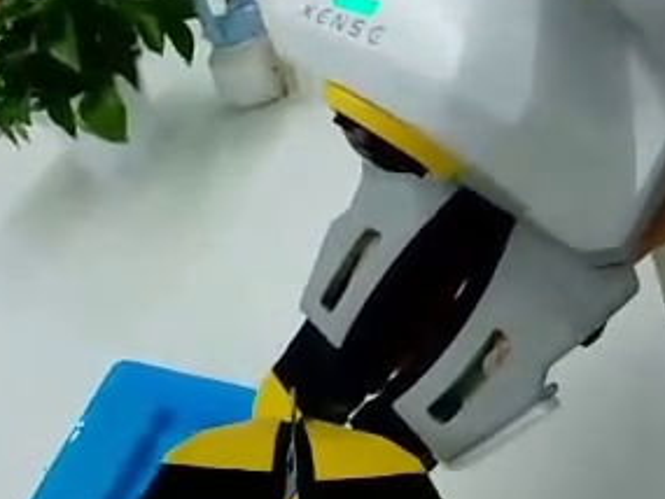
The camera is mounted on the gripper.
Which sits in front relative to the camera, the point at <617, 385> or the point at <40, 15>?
point at <617, 385>

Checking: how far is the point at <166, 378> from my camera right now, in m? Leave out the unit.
0.292

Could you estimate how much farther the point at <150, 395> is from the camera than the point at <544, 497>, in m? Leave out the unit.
0.085

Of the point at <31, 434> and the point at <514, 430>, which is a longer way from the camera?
point at <31, 434>

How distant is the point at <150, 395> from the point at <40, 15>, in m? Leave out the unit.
0.418

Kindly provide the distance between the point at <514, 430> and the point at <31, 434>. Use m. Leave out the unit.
0.375

